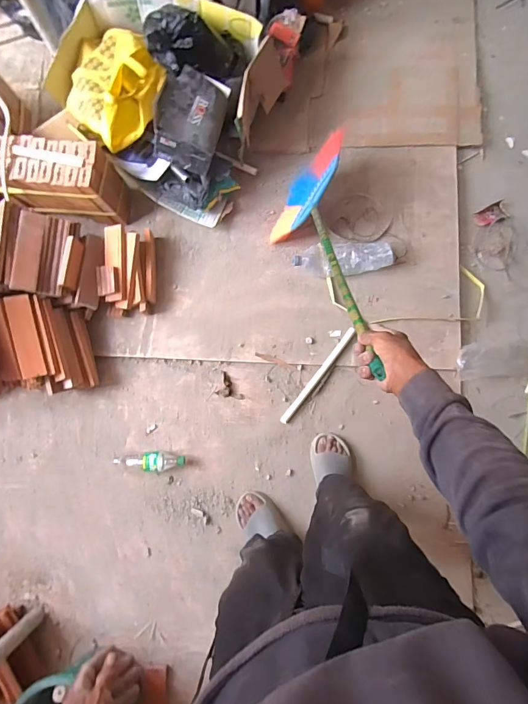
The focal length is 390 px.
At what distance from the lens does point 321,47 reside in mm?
1284

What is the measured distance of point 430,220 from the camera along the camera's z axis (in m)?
1.227

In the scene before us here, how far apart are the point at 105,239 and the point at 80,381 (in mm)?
431

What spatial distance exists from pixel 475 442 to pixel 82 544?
1183 mm

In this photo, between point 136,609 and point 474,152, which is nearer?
point 136,609

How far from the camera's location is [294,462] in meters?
1.175

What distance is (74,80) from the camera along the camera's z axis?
1.090 m

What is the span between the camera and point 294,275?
4.058 feet

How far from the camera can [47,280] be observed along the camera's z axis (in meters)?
1.083

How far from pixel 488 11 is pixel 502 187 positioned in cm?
61.2

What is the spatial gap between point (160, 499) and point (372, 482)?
645 millimetres

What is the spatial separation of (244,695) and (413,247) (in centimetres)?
118.4

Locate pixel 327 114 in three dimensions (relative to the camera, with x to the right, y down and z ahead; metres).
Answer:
(0.208, -0.784, 1.292)

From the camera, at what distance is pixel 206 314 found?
1.224m

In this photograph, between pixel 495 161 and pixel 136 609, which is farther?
pixel 495 161

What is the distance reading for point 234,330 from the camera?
3.997 ft

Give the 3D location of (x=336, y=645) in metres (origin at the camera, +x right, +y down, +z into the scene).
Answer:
(0.061, 0.250, 0.332)

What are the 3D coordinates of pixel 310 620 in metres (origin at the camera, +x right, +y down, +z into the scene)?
(0.043, 0.249, 0.361)

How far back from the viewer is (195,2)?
1097 mm

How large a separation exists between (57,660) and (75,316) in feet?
3.245

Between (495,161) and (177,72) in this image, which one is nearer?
(177,72)
